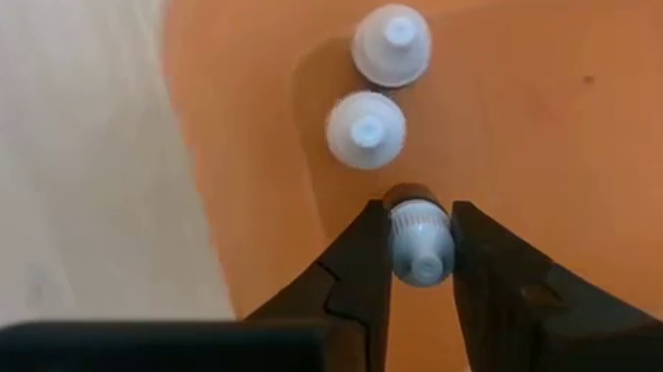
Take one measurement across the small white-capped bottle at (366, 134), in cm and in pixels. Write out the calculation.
Real size ~ 2.0 cm
Edge pixels: (366, 92), (366, 169)
Apparent size = 169 - 92 = 77 px
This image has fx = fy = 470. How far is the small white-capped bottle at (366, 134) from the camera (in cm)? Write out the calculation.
Depth = focal length * real size / apparent size = 470 * 2.0 / 77 = 12.2 cm
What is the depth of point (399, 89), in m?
0.138
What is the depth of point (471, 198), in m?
0.141
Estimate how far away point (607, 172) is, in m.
0.144
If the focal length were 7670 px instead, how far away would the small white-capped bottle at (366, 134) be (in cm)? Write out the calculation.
Depth = focal length * real size / apparent size = 7670 * 2.0 / 77 = 199.2 cm
